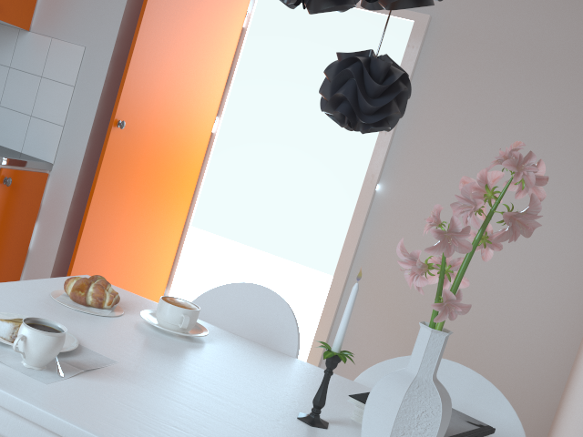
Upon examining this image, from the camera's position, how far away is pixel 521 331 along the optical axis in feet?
12.8

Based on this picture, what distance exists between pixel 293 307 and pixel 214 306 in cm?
1065

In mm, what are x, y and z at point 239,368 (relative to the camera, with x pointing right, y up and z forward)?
(-108, -308, 1654)

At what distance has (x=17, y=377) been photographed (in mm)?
1219

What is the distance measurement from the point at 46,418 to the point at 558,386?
3177 millimetres

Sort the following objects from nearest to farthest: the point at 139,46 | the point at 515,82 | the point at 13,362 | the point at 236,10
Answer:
the point at 13,362 < the point at 139,46 < the point at 515,82 < the point at 236,10

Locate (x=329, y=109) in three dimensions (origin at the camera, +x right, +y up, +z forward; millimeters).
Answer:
(72, 210, 1571)

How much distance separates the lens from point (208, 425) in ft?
4.20

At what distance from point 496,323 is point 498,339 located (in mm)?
74

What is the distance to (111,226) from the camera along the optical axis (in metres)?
3.75

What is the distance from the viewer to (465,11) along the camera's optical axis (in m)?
3.99

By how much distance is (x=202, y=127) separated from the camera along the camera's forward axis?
4.22m

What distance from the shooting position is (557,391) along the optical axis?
3839 millimetres

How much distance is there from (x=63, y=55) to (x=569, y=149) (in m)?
2.37

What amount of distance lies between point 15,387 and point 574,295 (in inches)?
124

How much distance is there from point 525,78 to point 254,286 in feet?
7.52

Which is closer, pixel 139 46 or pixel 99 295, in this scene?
pixel 99 295

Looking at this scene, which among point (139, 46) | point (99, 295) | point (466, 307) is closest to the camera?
point (466, 307)

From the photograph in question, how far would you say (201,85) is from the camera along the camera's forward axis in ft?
13.4

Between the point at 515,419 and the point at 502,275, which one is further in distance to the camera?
the point at 502,275

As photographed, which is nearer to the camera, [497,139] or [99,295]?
[99,295]

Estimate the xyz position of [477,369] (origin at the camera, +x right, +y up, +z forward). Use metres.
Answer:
(0.89, -0.72, 3.95)

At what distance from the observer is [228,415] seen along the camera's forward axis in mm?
1355
